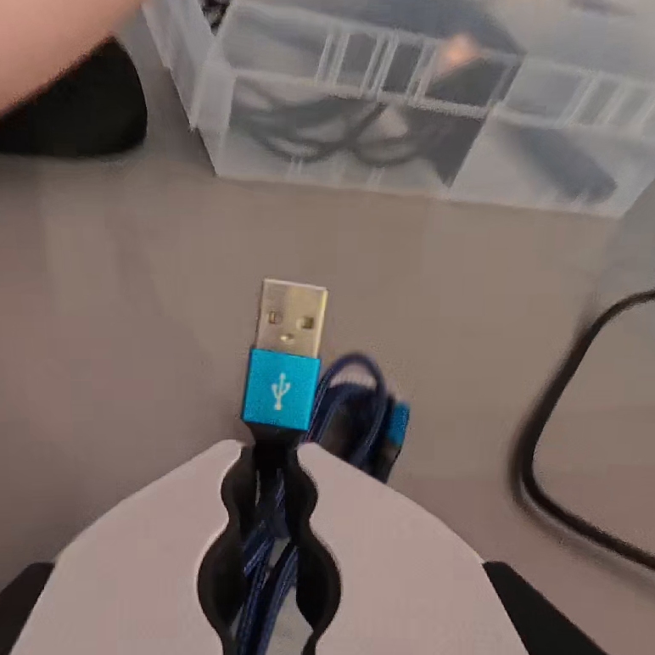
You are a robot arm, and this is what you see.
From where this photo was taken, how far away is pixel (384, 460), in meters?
Roughly 0.222 metres.
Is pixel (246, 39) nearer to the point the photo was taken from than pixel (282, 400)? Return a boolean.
False
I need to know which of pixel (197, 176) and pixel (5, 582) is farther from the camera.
I think pixel (197, 176).
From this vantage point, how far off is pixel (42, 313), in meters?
Depth: 0.250 metres.
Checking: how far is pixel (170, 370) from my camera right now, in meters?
That's 0.247 metres.
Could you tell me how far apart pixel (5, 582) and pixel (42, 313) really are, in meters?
Around 0.111 metres, point to point.
